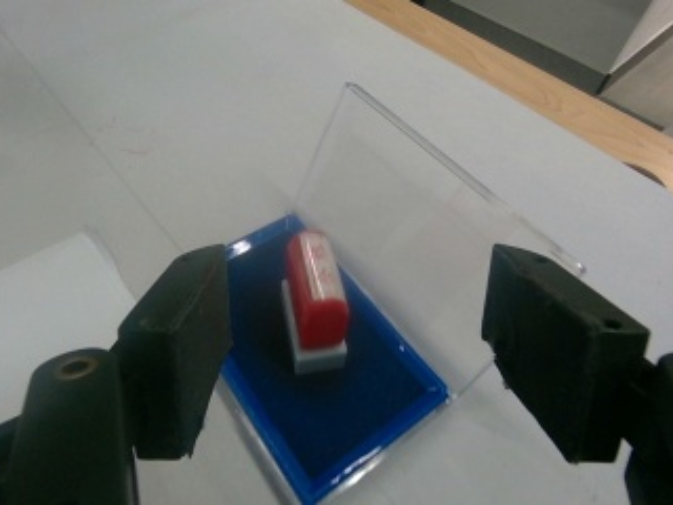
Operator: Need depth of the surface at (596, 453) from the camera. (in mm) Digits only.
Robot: 74
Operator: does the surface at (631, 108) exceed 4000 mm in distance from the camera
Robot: no
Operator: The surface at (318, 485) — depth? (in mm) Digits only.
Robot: 186
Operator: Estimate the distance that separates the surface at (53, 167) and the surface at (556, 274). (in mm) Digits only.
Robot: 319
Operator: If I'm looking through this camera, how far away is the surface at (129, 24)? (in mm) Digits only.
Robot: 412
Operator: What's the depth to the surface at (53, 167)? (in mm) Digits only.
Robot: 298
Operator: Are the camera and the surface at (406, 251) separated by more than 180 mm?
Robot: yes
